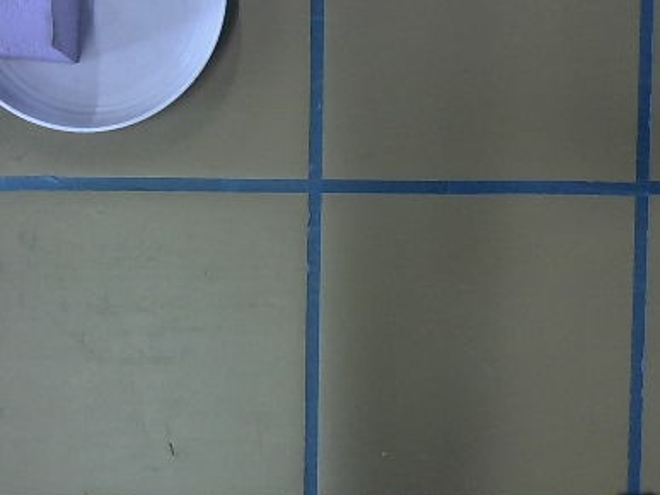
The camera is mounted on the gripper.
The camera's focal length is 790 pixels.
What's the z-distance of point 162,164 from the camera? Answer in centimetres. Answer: It's about 57 centimetres away.
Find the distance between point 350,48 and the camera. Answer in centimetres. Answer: The depth is 57 centimetres.
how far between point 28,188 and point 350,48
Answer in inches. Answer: About 10 inches.
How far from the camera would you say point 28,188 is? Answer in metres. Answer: 0.57 metres.
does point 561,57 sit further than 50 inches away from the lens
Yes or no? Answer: No.
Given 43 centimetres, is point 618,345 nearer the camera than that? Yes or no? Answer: No.
